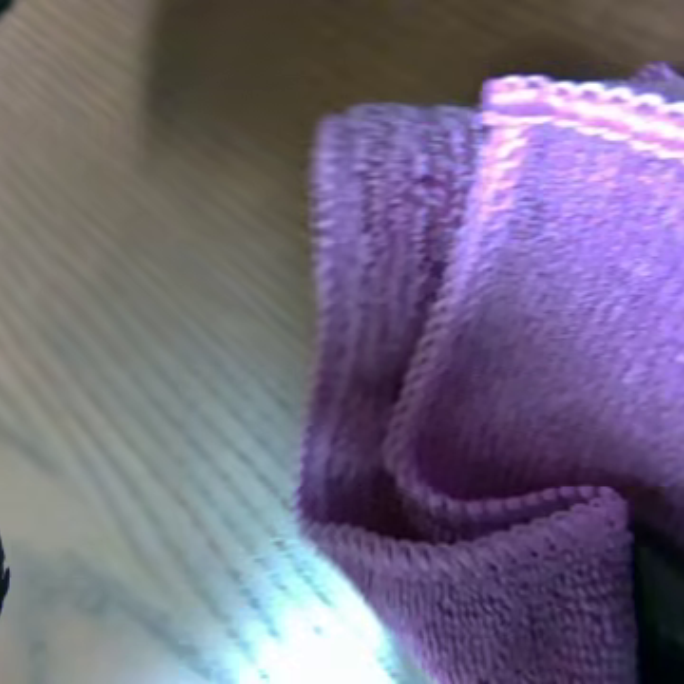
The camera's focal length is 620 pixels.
[request] Horizontal alignment with the cloth at (614, 247) requires moving which way, left or right?
[reply] right
[request] gripper pushed 1cm where it points... still short of the cloth at (614, 247)?
[reply] yes
